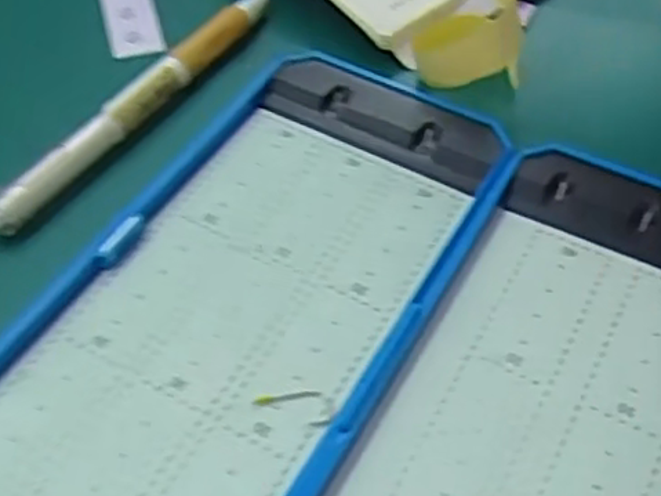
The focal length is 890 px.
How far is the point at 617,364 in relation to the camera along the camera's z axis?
241mm

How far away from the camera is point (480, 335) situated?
245 mm

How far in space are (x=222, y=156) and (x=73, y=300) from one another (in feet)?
0.229

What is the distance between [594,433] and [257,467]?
0.279 feet

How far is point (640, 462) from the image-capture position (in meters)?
0.222

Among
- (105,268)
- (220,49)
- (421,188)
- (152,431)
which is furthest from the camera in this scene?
(220,49)

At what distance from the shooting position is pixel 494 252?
26.5 cm

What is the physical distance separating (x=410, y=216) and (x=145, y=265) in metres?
0.081

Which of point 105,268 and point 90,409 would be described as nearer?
point 90,409

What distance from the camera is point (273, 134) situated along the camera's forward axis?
0.296 metres

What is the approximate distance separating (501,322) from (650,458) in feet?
0.169

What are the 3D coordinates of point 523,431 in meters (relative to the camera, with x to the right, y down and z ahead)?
(0.049, 0.046, 0.227)

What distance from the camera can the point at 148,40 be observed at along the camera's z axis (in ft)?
1.087

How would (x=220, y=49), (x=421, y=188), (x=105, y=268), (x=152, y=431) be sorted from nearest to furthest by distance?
(x=152, y=431) < (x=105, y=268) < (x=421, y=188) < (x=220, y=49)

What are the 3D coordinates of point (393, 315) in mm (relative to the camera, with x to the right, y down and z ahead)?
(18, 19, 250)

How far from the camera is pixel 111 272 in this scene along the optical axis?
0.254 metres

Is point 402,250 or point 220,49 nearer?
point 402,250

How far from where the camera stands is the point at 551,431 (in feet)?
0.746

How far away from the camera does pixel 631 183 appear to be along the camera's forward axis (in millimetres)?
277

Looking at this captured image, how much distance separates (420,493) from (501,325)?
5.6 centimetres

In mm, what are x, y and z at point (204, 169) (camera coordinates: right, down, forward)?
(-40, -25, 283)

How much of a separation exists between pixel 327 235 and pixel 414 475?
81 mm

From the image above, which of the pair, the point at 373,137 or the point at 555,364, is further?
the point at 373,137
